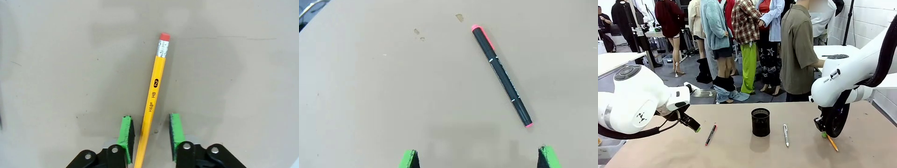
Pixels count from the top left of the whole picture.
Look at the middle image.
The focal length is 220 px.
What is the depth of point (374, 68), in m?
0.277
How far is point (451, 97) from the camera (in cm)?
25.7
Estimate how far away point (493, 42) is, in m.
0.257
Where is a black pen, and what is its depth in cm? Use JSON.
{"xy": [502, 75], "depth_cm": 24.4}
